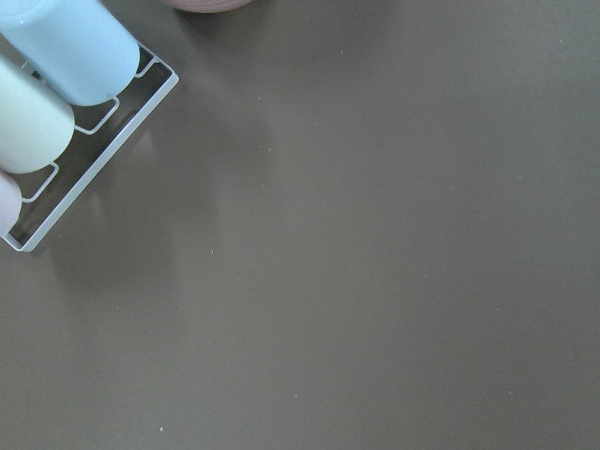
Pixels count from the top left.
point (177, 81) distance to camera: 0.428m
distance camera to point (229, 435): 0.385m
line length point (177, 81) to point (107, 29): 0.114m
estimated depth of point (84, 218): 0.420m
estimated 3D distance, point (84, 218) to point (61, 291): 0.072m
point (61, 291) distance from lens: 0.414m
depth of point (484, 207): 0.389m
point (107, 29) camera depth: 0.316m
